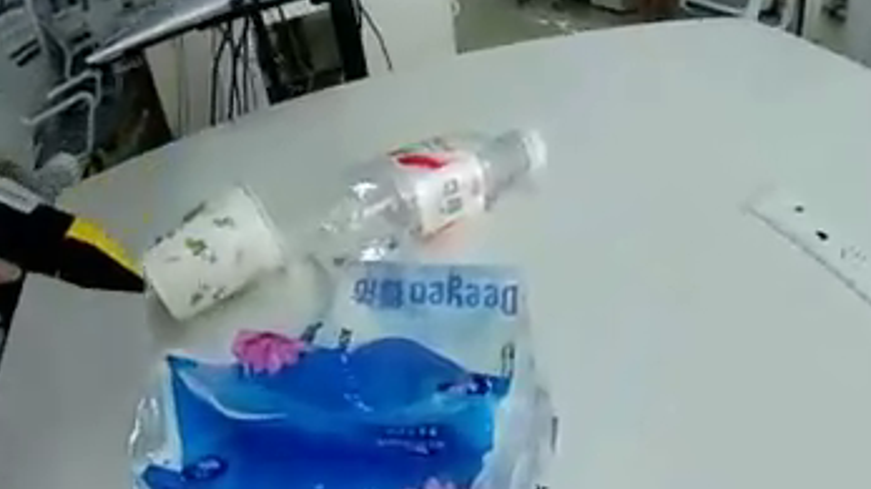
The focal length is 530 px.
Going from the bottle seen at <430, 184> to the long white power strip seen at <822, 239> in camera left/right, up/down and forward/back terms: 28.5 centimetres to the right, 2.9 centimetres down and 2.4 centimetres back.
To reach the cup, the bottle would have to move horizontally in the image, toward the left.
